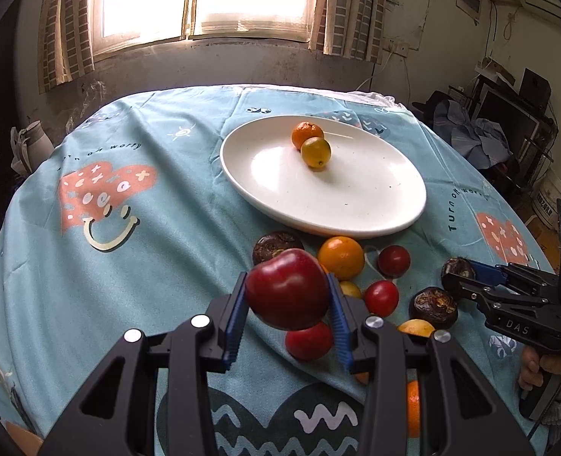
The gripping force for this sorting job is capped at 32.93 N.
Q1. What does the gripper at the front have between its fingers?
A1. It is holding a shiny, dark red round object that looks like a fruit.

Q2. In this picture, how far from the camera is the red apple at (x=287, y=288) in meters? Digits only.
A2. 0.092

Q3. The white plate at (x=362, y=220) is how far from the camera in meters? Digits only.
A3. 0.231

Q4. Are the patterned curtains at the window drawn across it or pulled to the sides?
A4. Pulled to the sides

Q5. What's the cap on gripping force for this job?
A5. 32.93 N

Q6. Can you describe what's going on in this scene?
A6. A table covered with a blue patterned cloth stands in a room with a window at the back. A white oval dish and a scatter of red, orange, yellow and dark brown round items are on it. One black gripper reaches in from the front, and another, with a hand near it, is at the right edge.

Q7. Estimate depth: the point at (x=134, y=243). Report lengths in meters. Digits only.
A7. 0.185

